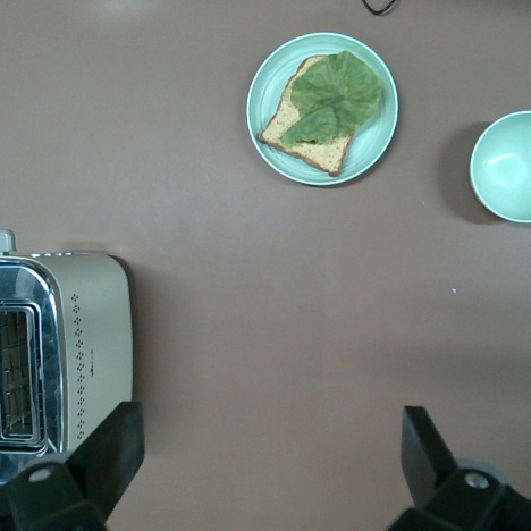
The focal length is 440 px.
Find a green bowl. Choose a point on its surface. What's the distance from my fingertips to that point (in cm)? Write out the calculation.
Where the fingertips would meet: at (273, 429), depth ~ 16.4 cm
Green bowl: at (527, 166), depth ~ 55.5 cm
Ahead = object depth - fingertip depth = 55.5 - 16.4 = 39.1 cm
Right of the fingertips ~ 29.8 cm
Down from the fingertips ~ -18.6 cm
Straight-line distance = sqrt(ahead**2 + right**2 + down**2) = sqrt(39.1**2 + 29.8**2 + (-18.6)**2) = 52.6 cm
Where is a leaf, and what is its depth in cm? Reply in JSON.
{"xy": [322, 108], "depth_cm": 55.7}
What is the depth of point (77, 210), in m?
0.627
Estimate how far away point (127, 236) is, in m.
0.624
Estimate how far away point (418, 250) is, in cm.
59.0
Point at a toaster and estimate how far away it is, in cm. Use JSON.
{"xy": [36, 361], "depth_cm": 47.2}
